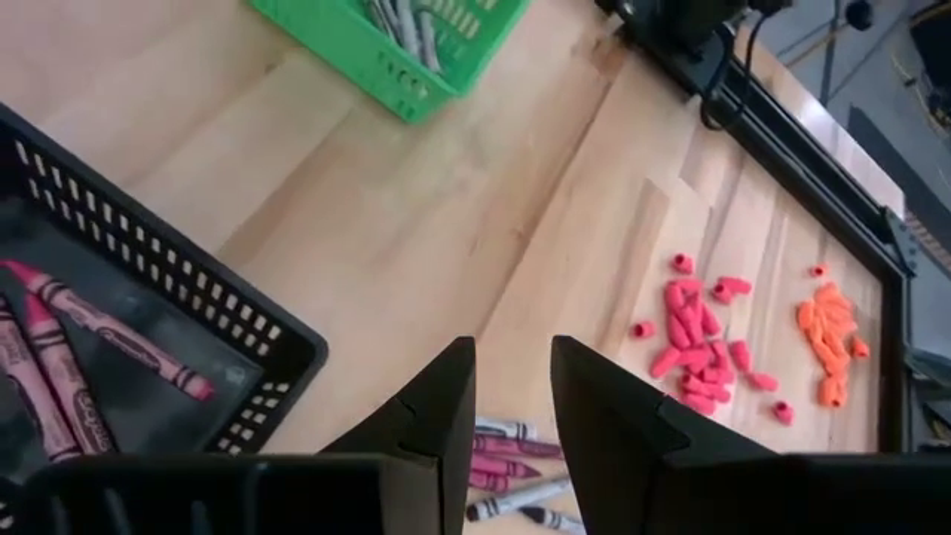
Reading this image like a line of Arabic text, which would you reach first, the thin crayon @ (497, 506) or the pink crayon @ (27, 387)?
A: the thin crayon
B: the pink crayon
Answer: A: the thin crayon
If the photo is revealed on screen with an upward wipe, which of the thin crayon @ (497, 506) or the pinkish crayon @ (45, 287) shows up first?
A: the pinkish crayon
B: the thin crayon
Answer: B: the thin crayon
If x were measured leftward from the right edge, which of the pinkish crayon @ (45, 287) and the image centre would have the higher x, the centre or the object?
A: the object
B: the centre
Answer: A: the object
